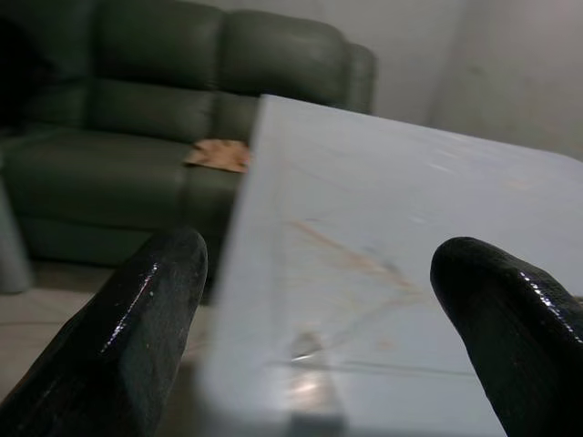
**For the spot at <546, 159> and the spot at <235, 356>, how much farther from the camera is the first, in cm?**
62.5 cm

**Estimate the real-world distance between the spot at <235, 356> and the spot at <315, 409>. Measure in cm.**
4.5 cm

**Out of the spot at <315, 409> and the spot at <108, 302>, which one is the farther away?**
the spot at <315, 409>

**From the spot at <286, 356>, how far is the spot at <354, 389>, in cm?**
3.6 cm

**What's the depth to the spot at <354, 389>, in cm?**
17.6 cm

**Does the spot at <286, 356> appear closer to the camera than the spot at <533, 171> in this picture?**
yes

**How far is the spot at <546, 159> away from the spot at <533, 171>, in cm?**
14.6 cm

